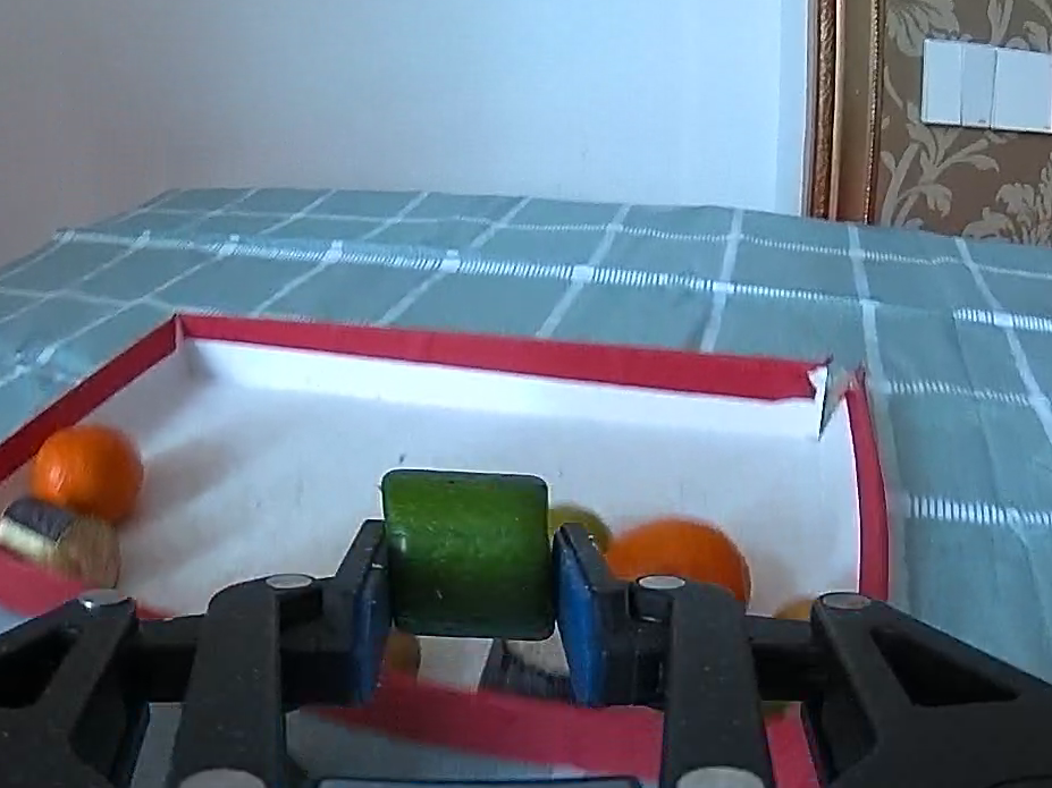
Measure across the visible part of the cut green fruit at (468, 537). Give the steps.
Real span ≈ 2.7 cm
Edges: (468, 473), (468, 636)
Span in the image = 636 − 473 = 163 px
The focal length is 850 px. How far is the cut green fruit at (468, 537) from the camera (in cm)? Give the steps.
Distance from the camera = focal length × real span / span in the image = 850 × 2.7 / 163 = 14.1 cm
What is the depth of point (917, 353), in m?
0.41
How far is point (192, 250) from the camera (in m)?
0.63
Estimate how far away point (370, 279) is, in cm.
55.1
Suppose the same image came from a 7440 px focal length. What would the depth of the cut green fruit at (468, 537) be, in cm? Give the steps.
Distance from the camera = focal length × real span / span in the image = 7440 × 2.7 / 163 = 123.2 cm
